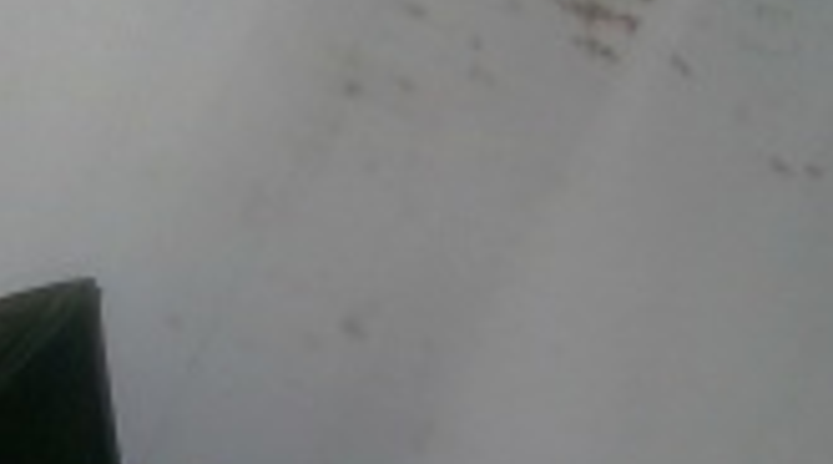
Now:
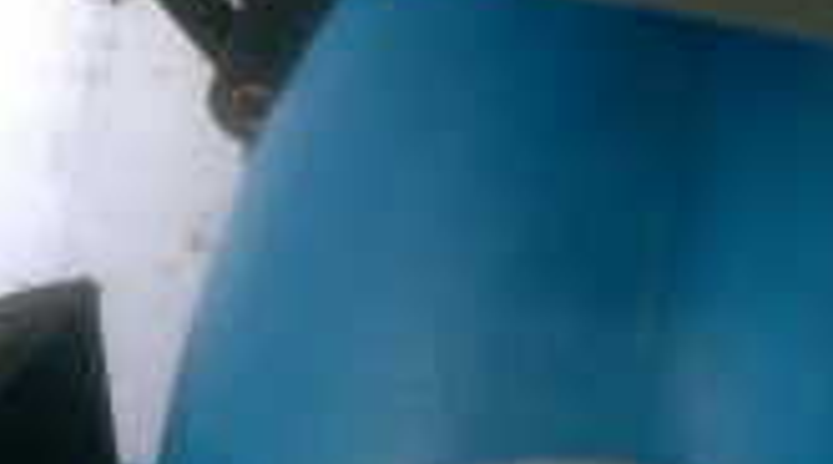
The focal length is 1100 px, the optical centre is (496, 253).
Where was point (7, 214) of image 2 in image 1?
[184, 251]
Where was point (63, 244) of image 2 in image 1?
[224, 293]
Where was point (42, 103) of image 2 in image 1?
[253, 161]
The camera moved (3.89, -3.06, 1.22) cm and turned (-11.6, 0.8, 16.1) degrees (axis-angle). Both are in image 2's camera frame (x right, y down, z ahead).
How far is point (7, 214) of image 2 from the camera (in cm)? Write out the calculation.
In image 1: (184, 251)
Lens distortion: small
Without the rotation = (184, 251) rotated by (11.6, -0.8, -16.1) degrees = (144, 119)
Shift in x = 144 - 7 = 137 px
Pixels from centre = 144 - 496 = -352 px
Depth = (focal length * move right - pixels from centre * move ahead) / shift = (1100 * 3.89 - (-352) * 1.22) / 137 = (4279 - (-429.44)) / 137 = 4708.44 / 137 = 34.4 cm
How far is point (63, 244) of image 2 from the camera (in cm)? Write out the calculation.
In image 1: (224, 293)
Lens distortion: small
Without the rotation = (224, 293) rotated by (11.6, -0.8, -16.1) degrees = (197, 149)
Shift in x = 197 - 63 = 134 px
Pixels from centre = 197 - 496 = -299 px
Depth = (focal length * move right - pixels from centre * move ahead) / shift = (1100 * 3.89 - (-299) * 1.22) / 134 = (4279 - (-364.78)) / 134 = 4643.78 / 134 = 34.7 cm
